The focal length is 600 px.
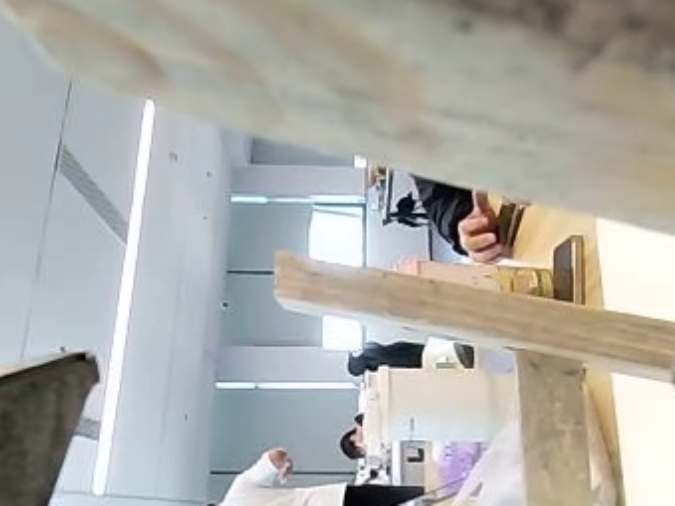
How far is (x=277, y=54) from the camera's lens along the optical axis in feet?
0.254

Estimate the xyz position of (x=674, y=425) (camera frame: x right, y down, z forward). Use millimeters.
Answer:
(179, 91, 305)

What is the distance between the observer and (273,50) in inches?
3.02

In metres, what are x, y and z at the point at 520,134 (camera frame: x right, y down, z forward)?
(0.024, -0.016, 0.081)

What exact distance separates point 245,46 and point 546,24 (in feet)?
0.117

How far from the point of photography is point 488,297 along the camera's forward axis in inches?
7.00

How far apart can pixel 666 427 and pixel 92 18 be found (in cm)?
33.7

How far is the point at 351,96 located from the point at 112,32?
0.031 m

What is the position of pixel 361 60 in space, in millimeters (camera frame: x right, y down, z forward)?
(3, -23, 75)

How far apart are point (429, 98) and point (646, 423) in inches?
12.78

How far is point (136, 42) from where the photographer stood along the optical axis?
82 mm

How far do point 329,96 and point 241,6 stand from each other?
0.018m

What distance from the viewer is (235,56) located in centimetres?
8.0

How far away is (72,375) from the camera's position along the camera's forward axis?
8.7cm

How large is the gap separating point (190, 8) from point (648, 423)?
34.6 cm

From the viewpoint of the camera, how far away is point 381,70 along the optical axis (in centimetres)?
7.7

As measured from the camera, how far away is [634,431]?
34.4 centimetres

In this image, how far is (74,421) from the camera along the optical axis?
8.7 centimetres
